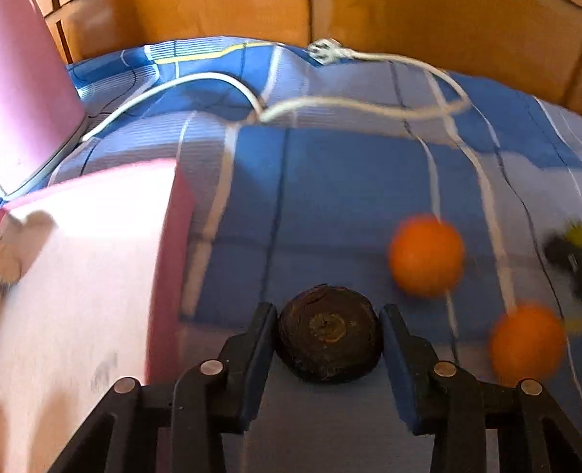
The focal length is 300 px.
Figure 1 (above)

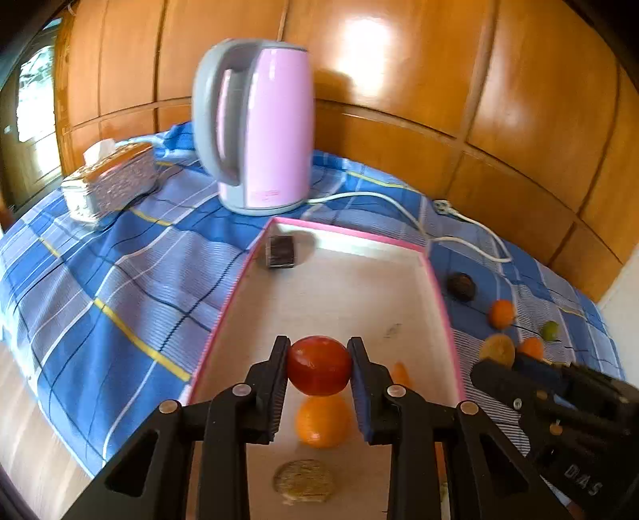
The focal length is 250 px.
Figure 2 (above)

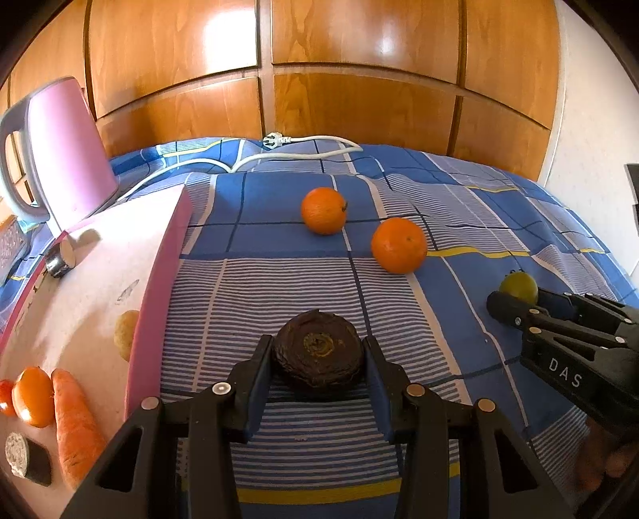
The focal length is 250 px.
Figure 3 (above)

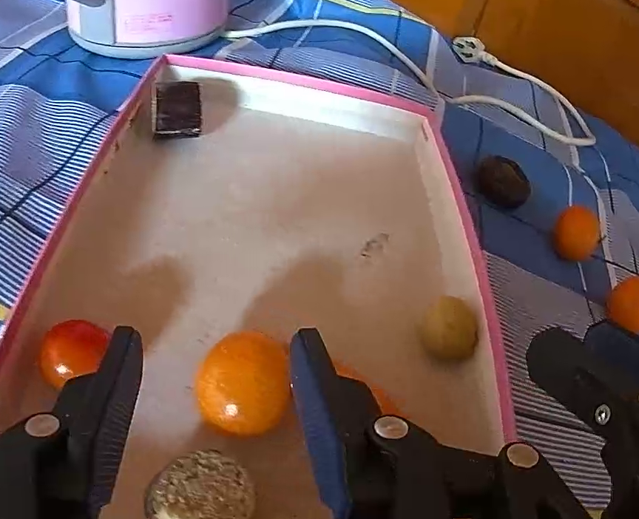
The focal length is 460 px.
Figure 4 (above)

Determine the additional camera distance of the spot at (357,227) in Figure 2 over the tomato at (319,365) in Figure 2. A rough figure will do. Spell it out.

Twenty-two centimetres.

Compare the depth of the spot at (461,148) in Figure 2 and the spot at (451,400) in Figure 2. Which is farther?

The spot at (461,148) in Figure 2.

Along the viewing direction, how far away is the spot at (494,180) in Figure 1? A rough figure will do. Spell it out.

Eighteen centimetres.

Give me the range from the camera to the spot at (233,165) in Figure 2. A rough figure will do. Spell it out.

Twenty-seven centimetres.

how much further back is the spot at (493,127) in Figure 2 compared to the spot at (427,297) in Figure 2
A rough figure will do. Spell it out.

Seven centimetres.

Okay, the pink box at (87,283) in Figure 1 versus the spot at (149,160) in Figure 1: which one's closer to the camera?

The pink box at (87,283) in Figure 1.

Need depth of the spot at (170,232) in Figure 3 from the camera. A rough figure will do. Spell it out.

Fifteen centimetres.

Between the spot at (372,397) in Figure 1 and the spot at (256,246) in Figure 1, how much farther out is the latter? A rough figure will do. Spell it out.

Five centimetres.

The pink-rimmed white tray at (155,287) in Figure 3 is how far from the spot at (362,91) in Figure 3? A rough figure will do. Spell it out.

Forty-five centimetres.

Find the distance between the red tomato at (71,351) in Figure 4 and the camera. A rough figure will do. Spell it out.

Fourteen centimetres.

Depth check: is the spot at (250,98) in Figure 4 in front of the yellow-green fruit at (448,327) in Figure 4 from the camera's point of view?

No.

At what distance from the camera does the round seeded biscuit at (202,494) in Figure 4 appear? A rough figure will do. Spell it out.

Twelve centimetres.

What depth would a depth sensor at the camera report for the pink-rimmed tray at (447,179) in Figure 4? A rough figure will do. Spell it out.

Twenty-five centimetres.

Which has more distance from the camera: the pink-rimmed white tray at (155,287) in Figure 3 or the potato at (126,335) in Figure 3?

The pink-rimmed white tray.

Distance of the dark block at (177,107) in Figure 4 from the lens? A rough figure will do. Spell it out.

Twenty-three centimetres.

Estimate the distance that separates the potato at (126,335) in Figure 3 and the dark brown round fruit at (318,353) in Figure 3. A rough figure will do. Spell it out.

Ten centimetres.

